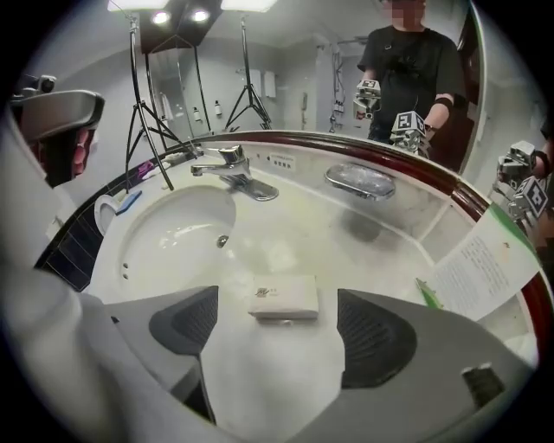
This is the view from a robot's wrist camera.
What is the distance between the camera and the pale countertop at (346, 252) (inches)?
It's about 7.2 in away.
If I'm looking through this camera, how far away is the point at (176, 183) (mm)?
Estimated at 465 mm.
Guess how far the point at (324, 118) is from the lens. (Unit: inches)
Maybe 59.3 in.
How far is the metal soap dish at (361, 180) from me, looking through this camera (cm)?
Roughly 17.7 cm from the viewpoint.
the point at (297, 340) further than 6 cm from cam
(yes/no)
Yes.
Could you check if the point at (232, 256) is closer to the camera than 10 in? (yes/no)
Yes.
